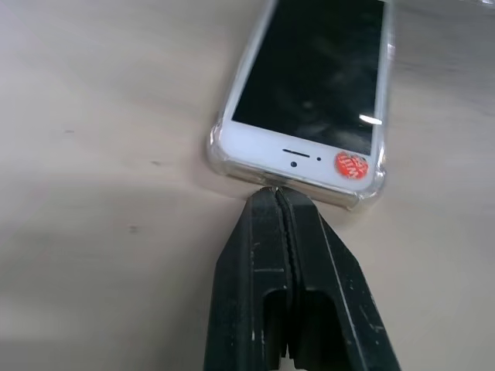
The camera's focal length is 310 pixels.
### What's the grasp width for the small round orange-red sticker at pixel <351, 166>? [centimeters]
1.1 centimeters

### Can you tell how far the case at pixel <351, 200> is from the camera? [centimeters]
9.8 centimeters

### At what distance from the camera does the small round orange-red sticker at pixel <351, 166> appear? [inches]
4.0 inches

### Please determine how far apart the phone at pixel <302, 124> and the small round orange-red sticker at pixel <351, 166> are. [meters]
0.023 meters

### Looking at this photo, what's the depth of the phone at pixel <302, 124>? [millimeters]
107 millimeters

